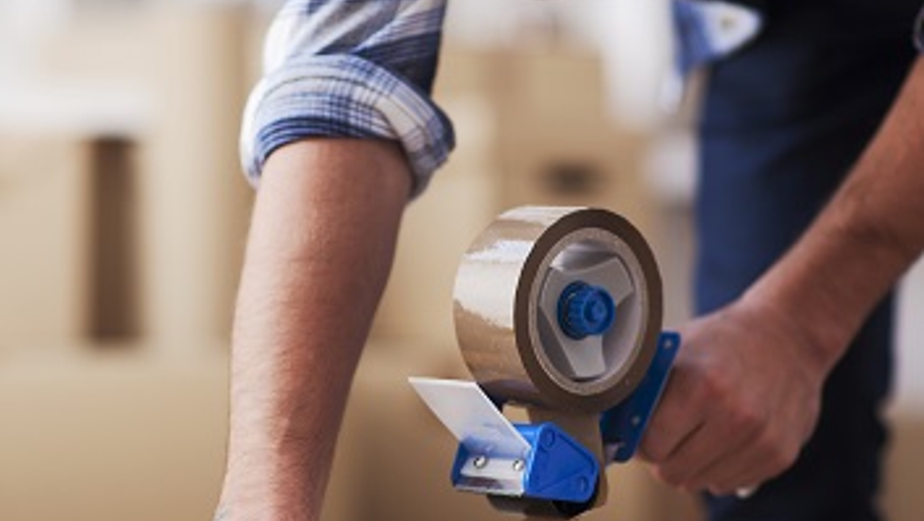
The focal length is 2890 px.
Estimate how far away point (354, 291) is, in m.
1.473
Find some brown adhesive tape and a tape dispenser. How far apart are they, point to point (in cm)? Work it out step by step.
Brown adhesive tape: pixel (527, 294), depth ≈ 137.4 cm
Tape dispenser: pixel (553, 357), depth ≈ 140.4 cm
Gap in the image plane ≈ 3.3 cm
Depth gap = 140.4 - 137.4 = 3.0 cm
Distance = sqrt(gap in the image plane^2 + depth gap^2) = sqrt(3.3^2 + 3.0^2) = 4.5 cm
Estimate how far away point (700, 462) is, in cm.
151.6
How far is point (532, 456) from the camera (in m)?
1.380
